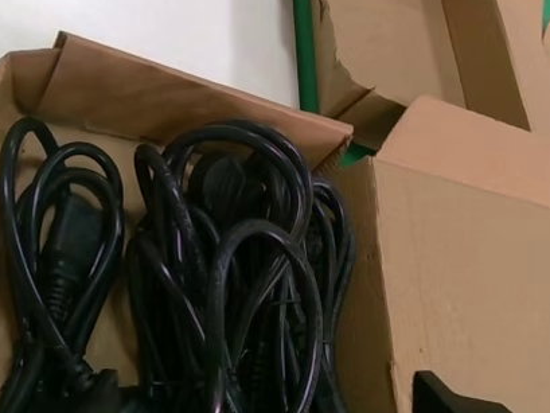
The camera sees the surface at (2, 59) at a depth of 0.22 m.
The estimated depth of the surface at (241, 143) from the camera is 0.25 m.
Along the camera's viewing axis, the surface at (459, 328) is 0.31 m out.
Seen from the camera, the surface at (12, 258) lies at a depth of 0.20 m.
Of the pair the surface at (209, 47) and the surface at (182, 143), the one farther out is the surface at (209, 47).
